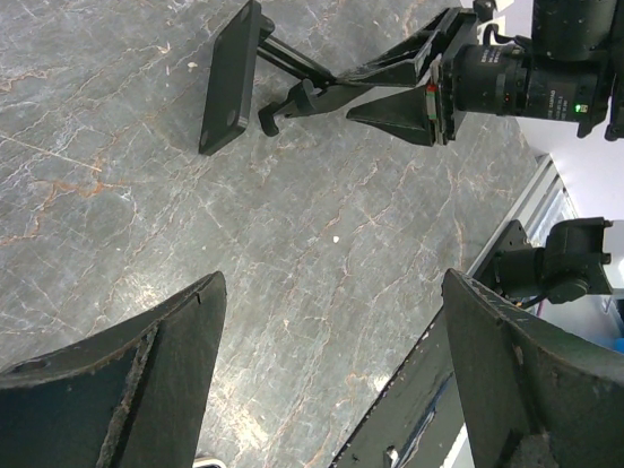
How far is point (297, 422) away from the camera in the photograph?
1.245ft

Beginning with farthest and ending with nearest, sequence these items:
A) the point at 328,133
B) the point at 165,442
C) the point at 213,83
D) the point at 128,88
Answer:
1. the point at 328,133
2. the point at 213,83
3. the point at 128,88
4. the point at 165,442

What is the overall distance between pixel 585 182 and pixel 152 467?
855 mm

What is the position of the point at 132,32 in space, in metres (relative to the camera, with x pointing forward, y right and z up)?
(0.350, -0.140, 0.159)

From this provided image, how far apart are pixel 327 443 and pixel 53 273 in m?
0.260

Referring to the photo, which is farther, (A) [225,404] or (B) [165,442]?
(A) [225,404]

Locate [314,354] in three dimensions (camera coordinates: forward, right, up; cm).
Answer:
(40.0, 0.3, -10.7)

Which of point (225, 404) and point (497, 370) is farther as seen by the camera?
point (225, 404)

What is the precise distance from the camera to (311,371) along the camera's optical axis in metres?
0.396

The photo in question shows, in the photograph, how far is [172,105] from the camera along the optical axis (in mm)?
360

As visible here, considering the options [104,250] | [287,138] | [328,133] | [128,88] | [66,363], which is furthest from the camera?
[328,133]

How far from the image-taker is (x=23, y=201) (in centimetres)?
28.9

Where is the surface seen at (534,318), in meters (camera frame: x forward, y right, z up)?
(0.098, 0.051, -0.019)

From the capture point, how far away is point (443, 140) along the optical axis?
0.385 metres

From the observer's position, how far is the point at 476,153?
621 mm

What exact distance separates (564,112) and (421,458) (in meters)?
0.357

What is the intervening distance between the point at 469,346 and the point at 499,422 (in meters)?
0.024

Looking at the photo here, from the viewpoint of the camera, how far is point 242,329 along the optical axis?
36.4cm

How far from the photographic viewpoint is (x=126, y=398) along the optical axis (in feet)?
0.270

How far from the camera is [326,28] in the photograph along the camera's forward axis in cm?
48.0

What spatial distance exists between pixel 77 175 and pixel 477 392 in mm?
296

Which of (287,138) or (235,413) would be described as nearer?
(235,413)

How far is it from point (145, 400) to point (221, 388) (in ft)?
0.888
